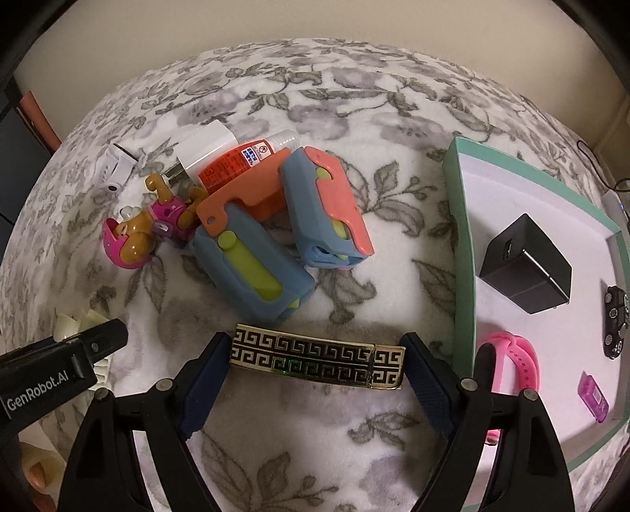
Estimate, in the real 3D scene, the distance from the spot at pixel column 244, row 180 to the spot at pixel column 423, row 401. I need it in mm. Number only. 141
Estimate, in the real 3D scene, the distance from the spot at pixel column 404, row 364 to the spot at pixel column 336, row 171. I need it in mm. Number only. 107
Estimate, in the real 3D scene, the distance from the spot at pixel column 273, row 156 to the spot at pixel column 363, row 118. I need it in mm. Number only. 98
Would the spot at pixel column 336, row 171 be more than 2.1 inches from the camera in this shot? Yes
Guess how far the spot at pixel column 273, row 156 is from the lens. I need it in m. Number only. 0.133
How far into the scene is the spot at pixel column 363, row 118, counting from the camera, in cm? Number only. 17.3
